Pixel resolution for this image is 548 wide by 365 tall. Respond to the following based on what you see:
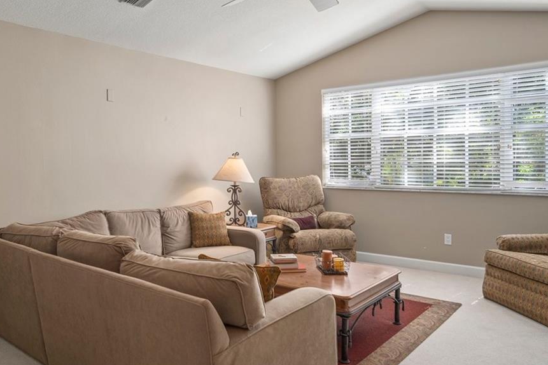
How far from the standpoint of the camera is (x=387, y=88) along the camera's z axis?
587 centimetres

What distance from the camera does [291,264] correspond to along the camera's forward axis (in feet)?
12.8

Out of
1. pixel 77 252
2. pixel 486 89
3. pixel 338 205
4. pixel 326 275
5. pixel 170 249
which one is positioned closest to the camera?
pixel 77 252

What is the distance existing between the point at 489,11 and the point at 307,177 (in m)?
2.64

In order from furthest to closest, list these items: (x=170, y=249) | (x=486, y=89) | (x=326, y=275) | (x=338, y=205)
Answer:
(x=338, y=205)
(x=486, y=89)
(x=170, y=249)
(x=326, y=275)

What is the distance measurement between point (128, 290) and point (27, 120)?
236 centimetres

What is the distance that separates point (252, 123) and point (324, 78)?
3.64 feet

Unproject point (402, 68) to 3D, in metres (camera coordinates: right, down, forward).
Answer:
(1.46, -1.35, 5.71)

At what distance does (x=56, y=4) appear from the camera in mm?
3323

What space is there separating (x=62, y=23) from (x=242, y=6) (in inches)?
62.4

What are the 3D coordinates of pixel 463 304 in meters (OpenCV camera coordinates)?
(1.59, 1.05, 4.40)

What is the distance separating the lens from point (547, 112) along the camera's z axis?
5.05 m

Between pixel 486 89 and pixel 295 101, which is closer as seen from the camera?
pixel 486 89

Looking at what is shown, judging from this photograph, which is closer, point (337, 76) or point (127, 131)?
point (127, 131)

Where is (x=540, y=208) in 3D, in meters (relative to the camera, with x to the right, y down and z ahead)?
(2.57, 0.24, 5.12)

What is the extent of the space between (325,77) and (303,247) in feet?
7.79

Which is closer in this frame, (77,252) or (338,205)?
(77,252)

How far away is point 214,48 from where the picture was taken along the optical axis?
4.94m

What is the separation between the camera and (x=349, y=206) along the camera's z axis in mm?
6175

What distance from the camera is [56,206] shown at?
3.85 meters

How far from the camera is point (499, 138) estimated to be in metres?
5.29

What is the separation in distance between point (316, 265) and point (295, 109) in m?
3.06

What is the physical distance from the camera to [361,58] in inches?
235
